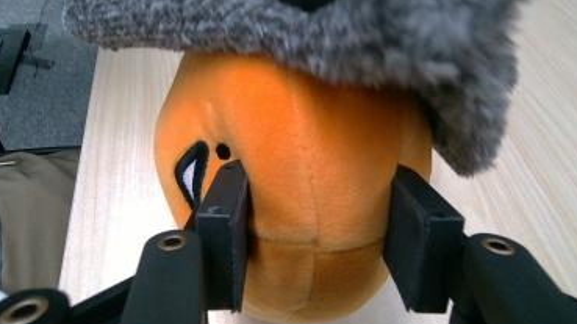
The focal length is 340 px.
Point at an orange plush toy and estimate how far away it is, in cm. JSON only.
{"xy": [322, 91], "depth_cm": 7.8}
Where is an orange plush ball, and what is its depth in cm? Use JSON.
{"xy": [319, 138], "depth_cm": 7.9}
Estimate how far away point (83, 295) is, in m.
0.17
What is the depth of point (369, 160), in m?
0.08
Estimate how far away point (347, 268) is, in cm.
8.8
